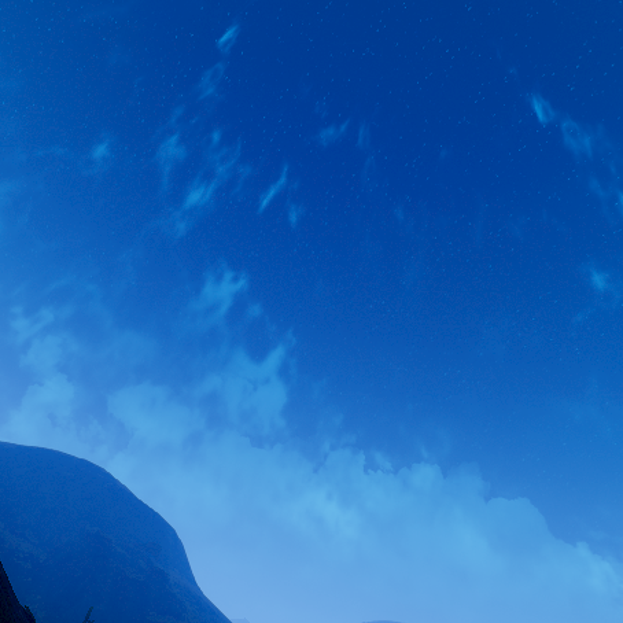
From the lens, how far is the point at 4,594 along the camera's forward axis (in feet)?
59.3

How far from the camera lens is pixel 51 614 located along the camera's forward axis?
69144 mm

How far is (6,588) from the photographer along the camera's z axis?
19.7m

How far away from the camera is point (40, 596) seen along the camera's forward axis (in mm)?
72308

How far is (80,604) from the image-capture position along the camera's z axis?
7369 centimetres

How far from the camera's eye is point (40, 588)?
74401 millimetres
